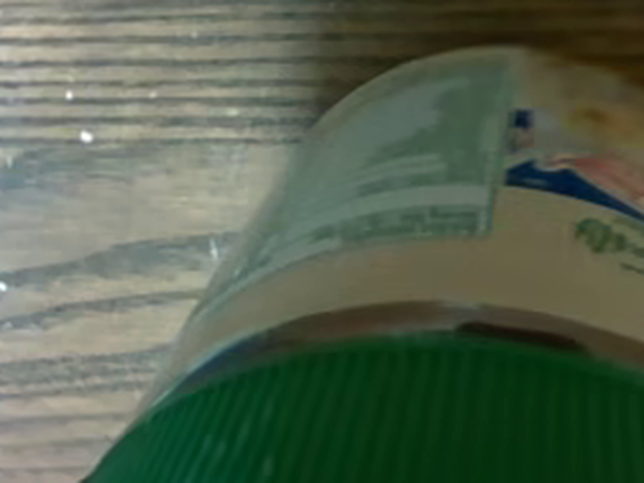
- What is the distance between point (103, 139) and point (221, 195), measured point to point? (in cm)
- Around 2.0 cm.
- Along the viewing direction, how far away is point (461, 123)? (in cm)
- 9.2 cm.
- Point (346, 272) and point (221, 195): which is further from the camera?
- Point (221, 195) is the farther one.
